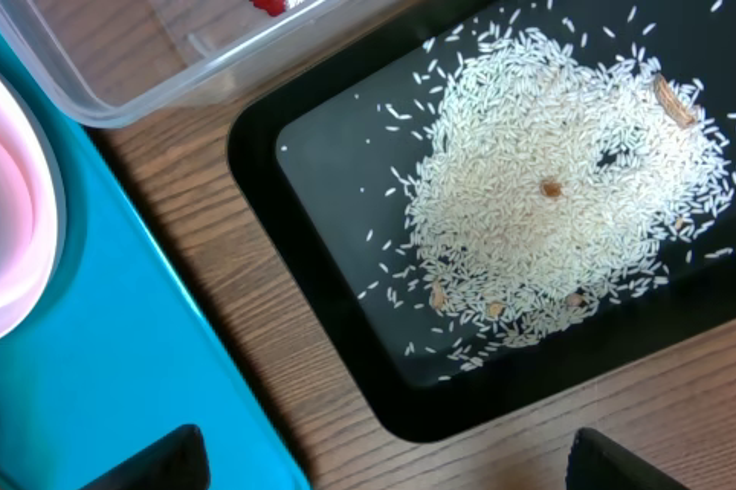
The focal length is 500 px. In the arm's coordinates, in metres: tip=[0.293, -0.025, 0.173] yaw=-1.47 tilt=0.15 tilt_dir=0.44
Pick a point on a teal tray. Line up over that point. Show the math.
Teal tray: pixel (112, 371)
Where the gripper would land: (403, 242)
Gap right in the image ~ -0.177 m
Gap up in the image ~ -0.085 m
Image right, in the arm's axes = (cos(yaw), sin(yaw)) = (cos(-1.47), sin(-1.47)) = (0.101, -0.995)
Image up, in the arm's axes = (-sin(yaw), cos(yaw)) = (0.995, 0.101)
Move = gap right * image right + gap up * image up = -0.177 * (0.101, -0.995) + (-0.085) * (0.995, 0.101) = (-0.102, 0.168) m
Target = tip + move = (0.293, -0.025) + (-0.102, 0.168) = (0.191, 0.143) m
Distance to move = sqrt((-0.102)**2 + 0.168**2) = 0.197 m
Lined up before the move (within 0.02 m)? 0.197 >= 0.02, so no
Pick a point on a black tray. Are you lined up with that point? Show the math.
Black tray: pixel (303, 157)
Where the gripper would land: (403, 242)
Gap right in the image ~ -0.053 m
Gap up in the image ~ 0.045 m
Image right, in the arm's axes = (cos(yaw), sin(yaw)) = (cos(-1.47), sin(-1.47)) = (0.101, -0.995)
Image up, in the arm's axes = (-sin(yaw), cos(yaw)) = (0.995, 0.101)
Move = gap right * image right + gap up * image up = -0.053 * (0.101, -0.995) + 0.045 * (0.995, 0.101) = (0.039, 0.057) m
Target = tip + move = (0.293, -0.025) + (0.039, 0.057) = (0.332, 0.032) m
Distance to move = sqrt(0.039**2 + 0.057**2) = 0.069 m
Lined up (within 0.02 m)? 0.069 >= 0.02, so no
